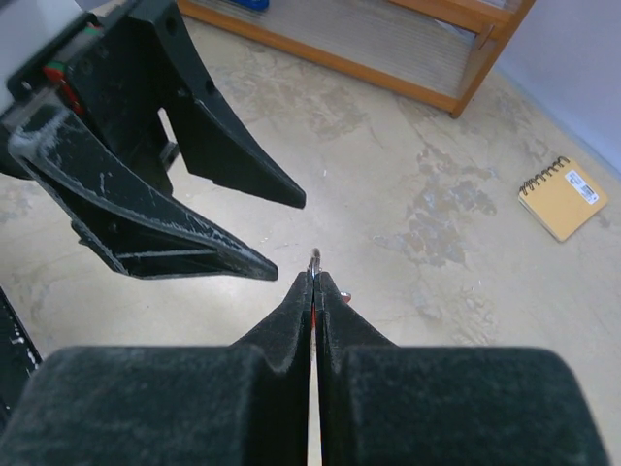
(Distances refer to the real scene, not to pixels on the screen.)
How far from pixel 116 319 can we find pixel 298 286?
36.4cm

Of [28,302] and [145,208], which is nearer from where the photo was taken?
[145,208]

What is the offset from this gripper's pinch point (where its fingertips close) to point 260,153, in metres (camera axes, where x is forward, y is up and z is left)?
(0.055, 0.061, 0.029)

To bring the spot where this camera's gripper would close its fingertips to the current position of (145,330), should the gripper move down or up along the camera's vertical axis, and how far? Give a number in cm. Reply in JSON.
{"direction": "down", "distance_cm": 8.4}

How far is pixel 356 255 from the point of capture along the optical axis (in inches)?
18.04

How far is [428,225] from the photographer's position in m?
0.479

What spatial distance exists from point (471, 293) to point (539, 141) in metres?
0.261

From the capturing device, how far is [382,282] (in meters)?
0.449

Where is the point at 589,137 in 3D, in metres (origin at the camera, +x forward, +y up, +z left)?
(0.557, 0.149, -0.404)

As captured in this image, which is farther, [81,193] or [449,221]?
[449,221]

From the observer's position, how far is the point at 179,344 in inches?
16.05

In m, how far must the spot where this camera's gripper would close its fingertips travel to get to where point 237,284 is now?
0.301

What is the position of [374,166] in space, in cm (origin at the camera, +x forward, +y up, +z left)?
(50.3, 9.4, -7.5)

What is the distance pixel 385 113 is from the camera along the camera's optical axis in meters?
0.535

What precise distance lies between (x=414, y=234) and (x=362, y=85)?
0.769 ft

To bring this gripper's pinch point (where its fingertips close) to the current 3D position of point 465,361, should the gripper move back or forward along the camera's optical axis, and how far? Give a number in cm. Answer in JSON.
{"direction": "back", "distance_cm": 11.7}

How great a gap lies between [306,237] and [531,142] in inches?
13.98

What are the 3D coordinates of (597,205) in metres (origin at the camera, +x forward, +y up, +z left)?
(0.499, 0.043, -0.371)

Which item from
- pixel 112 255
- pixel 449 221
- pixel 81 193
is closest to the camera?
pixel 81 193

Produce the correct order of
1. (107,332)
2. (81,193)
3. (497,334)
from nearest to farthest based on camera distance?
(81,193), (107,332), (497,334)

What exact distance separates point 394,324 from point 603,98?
0.432m

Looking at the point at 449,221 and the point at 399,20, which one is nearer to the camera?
the point at 449,221

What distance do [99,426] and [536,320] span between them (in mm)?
508

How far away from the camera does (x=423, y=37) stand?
59.0 centimetres

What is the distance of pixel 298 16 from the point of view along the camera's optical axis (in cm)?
58.4

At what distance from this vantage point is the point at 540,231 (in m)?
0.489

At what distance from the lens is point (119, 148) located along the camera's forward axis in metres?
0.172
